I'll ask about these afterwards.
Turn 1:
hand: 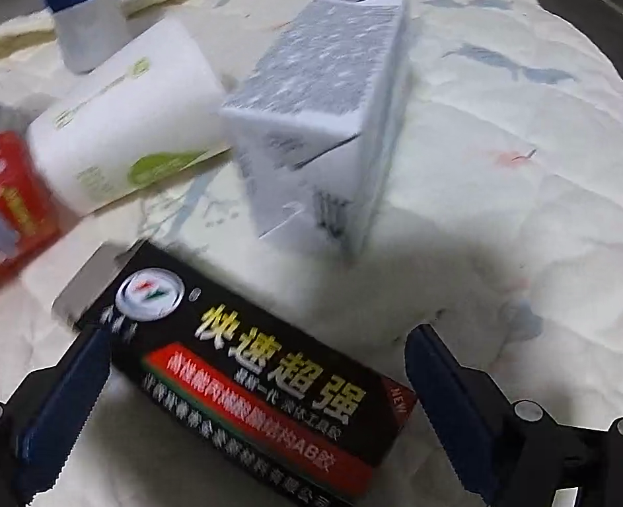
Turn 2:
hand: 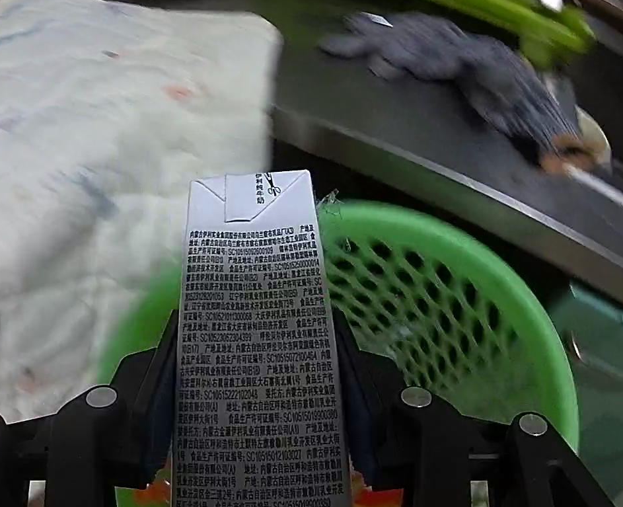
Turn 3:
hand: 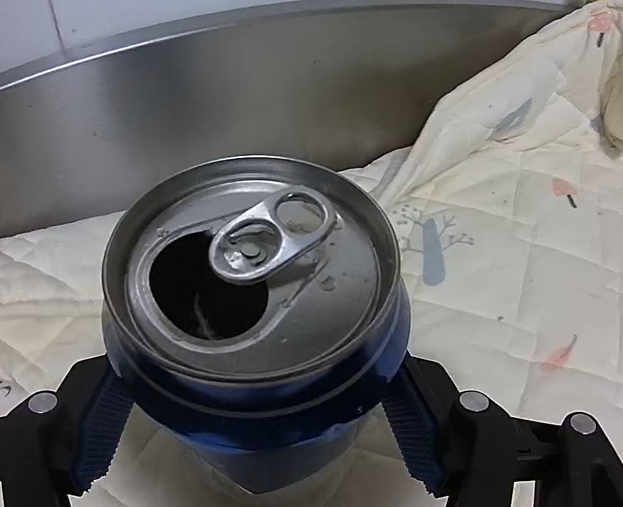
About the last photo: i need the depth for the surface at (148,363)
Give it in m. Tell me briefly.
It's roughly 0.073 m from the lens.
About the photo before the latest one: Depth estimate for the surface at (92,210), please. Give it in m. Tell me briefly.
The camera is 0.223 m from the surface at (92,210).
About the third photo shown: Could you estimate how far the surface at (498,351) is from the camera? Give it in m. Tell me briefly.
About 0.184 m.
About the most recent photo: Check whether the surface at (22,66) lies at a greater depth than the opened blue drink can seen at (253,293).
yep
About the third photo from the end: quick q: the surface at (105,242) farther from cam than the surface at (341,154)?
yep
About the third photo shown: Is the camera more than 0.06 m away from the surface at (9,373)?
yep
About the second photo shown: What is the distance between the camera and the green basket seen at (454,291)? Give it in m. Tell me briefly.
Approximately 0.269 m.
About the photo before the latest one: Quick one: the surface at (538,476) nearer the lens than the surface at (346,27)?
yep
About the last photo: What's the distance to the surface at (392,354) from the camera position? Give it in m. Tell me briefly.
The depth is 0.090 m.
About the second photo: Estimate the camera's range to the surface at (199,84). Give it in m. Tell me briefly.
About 0.253 m from the camera.
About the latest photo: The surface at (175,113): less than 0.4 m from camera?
yep
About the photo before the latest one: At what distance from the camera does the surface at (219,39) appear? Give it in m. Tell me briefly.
Around 0.267 m.
